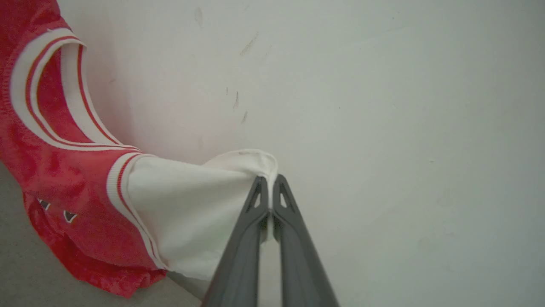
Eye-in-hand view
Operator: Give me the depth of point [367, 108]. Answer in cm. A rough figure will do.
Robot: 20 centimetres
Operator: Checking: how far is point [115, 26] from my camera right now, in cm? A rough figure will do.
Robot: 24 centimetres
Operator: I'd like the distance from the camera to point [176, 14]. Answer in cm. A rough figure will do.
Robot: 22 centimetres
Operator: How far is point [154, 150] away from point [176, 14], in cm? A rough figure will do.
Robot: 17 centimetres
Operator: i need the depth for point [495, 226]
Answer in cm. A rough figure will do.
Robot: 20 centimetres
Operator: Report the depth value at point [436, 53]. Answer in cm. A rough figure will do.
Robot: 17 centimetres
